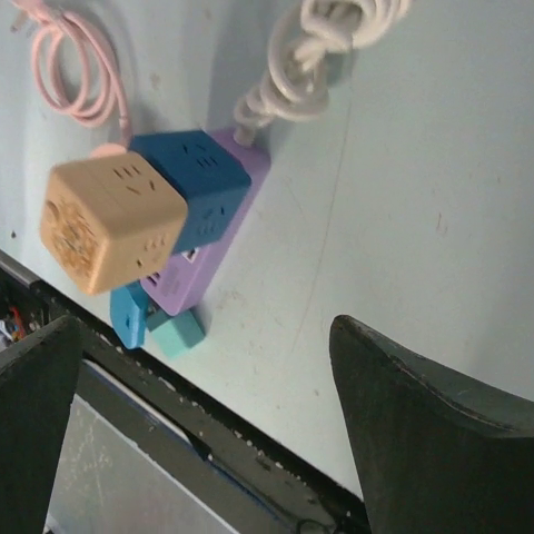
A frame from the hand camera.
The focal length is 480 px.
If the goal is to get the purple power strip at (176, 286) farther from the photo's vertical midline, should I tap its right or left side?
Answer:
right
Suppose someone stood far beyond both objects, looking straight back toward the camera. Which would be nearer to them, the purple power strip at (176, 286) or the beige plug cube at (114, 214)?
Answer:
the purple power strip
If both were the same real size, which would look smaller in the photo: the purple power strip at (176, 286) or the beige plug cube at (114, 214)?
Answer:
the purple power strip
